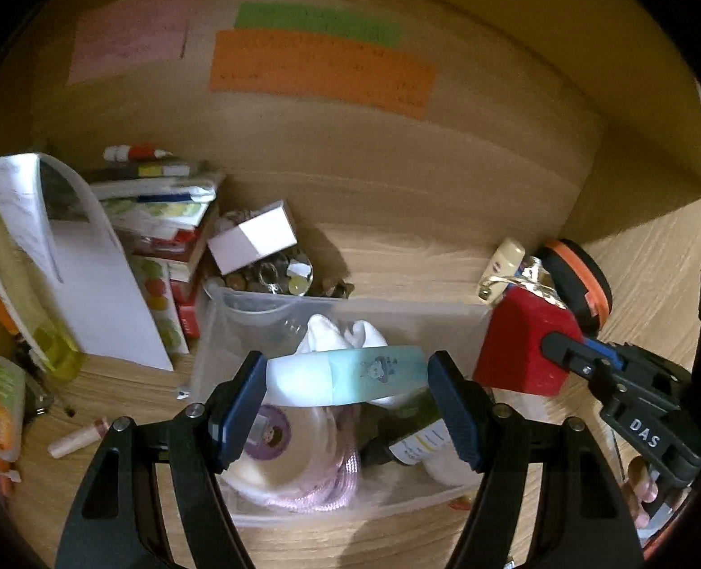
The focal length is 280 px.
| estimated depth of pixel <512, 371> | 14.9 cm |
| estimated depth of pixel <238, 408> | 8.2 cm |
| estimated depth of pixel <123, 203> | 14.1 cm |
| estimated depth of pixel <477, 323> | 26.2 cm |
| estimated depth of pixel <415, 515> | 15.6 cm |
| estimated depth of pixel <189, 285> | 19.2 cm |
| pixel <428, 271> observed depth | 37.4 cm |
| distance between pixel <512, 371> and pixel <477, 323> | 11.8 cm |
